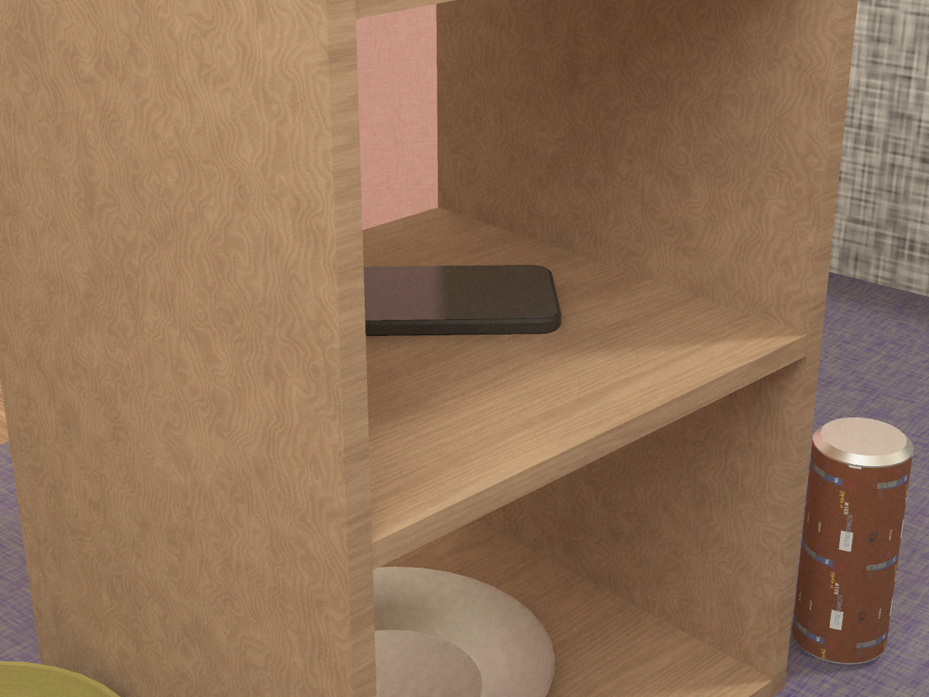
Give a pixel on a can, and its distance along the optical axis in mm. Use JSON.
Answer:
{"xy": [851, 540], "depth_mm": 801}

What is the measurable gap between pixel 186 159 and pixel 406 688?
361 mm

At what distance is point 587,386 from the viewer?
0.671 metres

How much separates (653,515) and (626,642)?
0.240 ft

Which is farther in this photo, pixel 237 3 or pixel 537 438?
pixel 537 438

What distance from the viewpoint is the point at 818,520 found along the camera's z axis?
2.657 ft

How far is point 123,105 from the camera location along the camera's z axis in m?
0.566

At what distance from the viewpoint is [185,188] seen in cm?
55.1

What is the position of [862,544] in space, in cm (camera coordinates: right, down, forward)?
(21.4, 10.5, 80.1)

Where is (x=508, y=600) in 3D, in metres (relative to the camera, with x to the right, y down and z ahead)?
(0.025, 0.142, 0.840)

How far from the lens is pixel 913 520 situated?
98.3 centimetres

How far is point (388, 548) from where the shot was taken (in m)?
0.556

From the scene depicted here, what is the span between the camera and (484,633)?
829 mm

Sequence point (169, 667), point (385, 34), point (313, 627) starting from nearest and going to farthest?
point (313, 627), point (169, 667), point (385, 34)

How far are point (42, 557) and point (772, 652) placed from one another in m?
0.387

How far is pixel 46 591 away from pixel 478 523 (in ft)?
0.977

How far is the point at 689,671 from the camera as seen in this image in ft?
2.674

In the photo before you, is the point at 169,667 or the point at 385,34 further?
the point at 385,34
